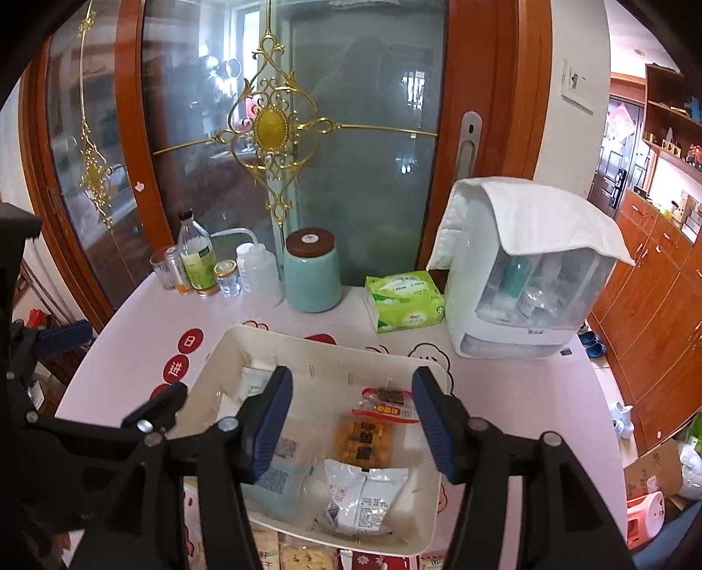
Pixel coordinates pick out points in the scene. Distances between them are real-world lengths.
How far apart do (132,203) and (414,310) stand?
5.400 feet

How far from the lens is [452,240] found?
1.439 feet

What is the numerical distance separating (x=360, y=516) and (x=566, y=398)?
16.87 inches

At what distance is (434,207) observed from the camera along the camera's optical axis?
18.59 inches

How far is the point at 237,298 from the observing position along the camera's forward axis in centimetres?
54.9

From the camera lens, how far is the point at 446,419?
0.240 ft

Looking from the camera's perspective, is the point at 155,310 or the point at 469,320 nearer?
the point at 469,320

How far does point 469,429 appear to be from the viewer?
6.7 cm

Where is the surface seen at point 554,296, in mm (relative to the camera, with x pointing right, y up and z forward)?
(323, 8, 338)

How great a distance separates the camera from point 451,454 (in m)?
0.06

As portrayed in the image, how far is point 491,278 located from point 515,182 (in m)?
0.14

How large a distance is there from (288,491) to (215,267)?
1.516 ft

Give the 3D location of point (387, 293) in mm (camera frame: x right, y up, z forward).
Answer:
(63, 15, 469)

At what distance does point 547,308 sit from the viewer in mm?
346

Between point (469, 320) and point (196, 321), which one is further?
point (196, 321)

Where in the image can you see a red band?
[387, 417]

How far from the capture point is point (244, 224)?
1.783 ft

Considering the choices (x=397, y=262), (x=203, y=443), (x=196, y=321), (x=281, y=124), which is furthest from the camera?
(x=397, y=262)
